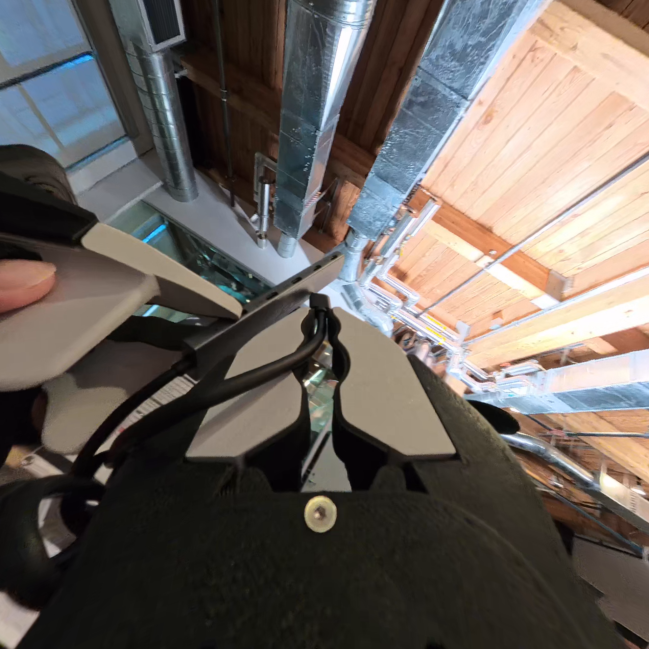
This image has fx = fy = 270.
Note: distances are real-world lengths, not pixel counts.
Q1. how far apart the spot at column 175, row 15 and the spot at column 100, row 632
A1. roughly 300.4 cm

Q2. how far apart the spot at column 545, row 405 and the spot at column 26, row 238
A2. roughly 344.8 cm

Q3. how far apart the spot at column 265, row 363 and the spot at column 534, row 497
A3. roughly 7.6 cm

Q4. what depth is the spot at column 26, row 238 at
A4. About 8.6 cm from the camera.

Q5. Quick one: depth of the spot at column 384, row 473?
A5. About 6.0 cm from the camera.

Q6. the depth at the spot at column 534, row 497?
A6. 5.6 cm, roughly.

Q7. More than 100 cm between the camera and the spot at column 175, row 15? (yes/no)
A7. Yes

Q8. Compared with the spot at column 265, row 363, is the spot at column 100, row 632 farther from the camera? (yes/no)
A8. No

